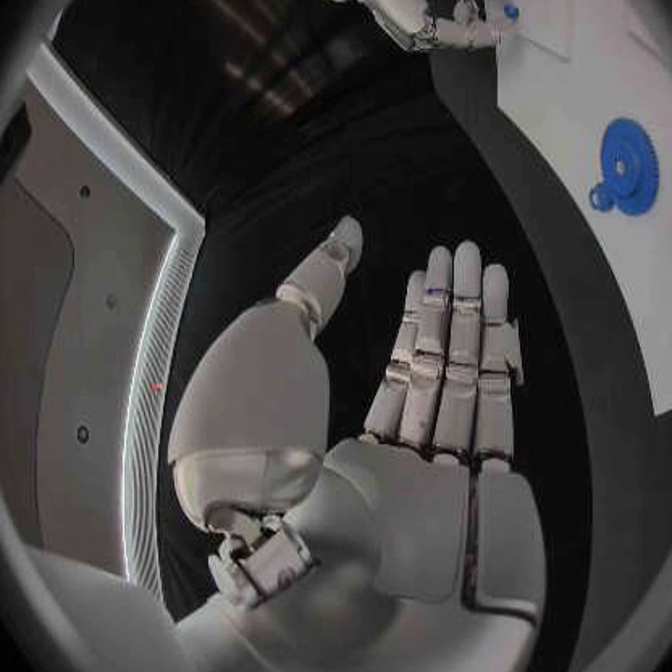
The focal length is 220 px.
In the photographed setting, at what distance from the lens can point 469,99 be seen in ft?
0.972

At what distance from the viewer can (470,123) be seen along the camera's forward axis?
34.0 centimetres

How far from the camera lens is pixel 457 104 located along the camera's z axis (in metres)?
0.363

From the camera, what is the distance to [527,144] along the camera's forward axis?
7.08 inches

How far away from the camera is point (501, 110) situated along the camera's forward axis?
204mm

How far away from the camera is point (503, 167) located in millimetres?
276

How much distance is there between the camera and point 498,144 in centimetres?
26.2
